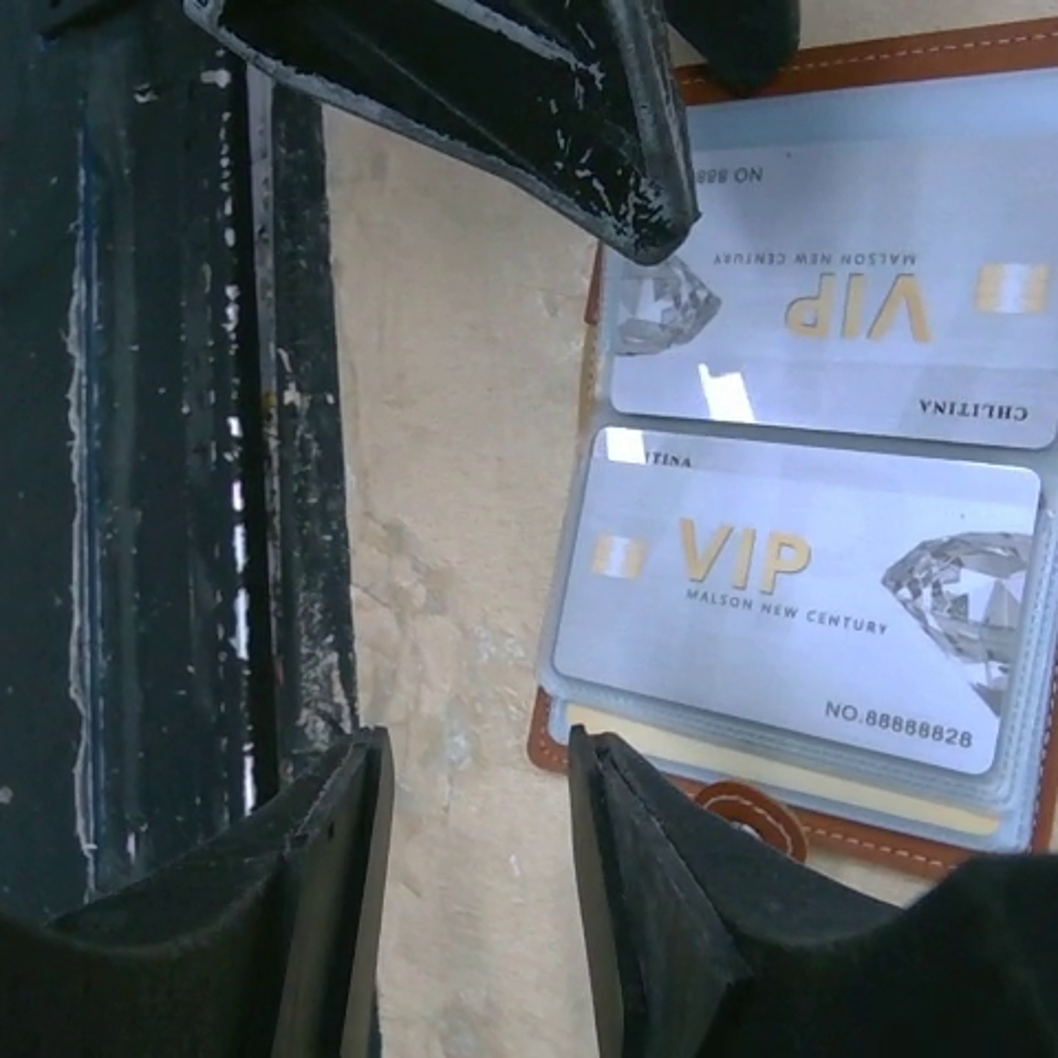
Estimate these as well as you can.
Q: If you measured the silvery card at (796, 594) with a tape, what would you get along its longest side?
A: 8.6 centimeters
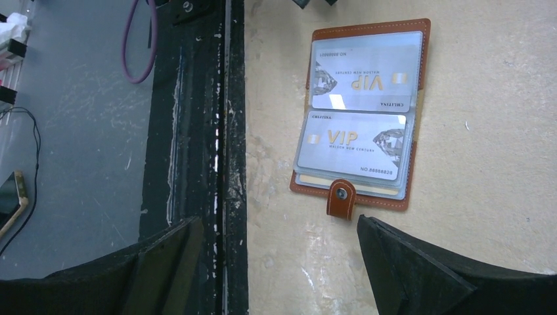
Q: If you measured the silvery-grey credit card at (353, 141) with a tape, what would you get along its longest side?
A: 8.7 centimeters
